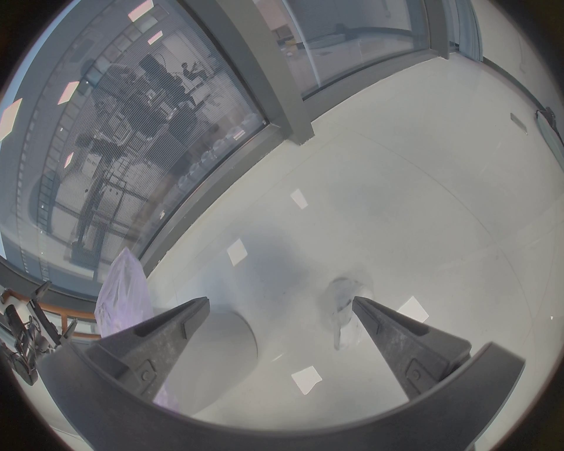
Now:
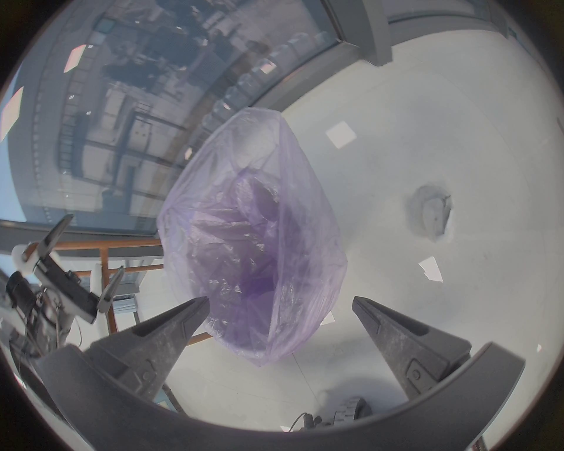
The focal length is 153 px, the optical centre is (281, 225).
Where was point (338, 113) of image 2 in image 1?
[258, 204]
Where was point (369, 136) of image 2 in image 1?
[283, 228]
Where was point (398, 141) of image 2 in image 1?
[311, 229]
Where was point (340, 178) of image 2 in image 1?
[256, 276]
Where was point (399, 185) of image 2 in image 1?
[310, 280]
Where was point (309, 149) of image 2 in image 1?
[232, 244]
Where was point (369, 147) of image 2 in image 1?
[282, 241]
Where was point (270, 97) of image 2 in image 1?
[203, 188]
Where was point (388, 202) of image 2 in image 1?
[300, 299]
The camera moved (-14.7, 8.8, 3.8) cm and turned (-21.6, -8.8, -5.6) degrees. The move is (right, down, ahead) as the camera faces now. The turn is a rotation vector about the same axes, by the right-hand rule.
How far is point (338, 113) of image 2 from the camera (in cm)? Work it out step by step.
Match in image 1: (258, 204)
Lens distortion: too large to triangulate
Estimated depth ~ 35.5 cm
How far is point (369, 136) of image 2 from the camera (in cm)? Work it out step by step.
Match in image 1: (283, 228)
Lens distortion: too large to triangulate
Estimated depth ~ 30.9 cm
